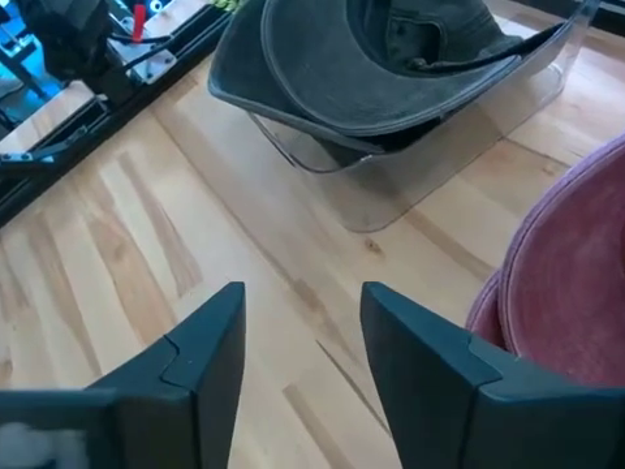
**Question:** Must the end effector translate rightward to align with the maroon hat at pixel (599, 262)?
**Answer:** yes

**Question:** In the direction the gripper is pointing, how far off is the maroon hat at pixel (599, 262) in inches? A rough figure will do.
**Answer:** 3

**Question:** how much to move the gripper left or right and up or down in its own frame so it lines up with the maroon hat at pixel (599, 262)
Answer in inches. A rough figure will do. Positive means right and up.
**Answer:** [5, -1]

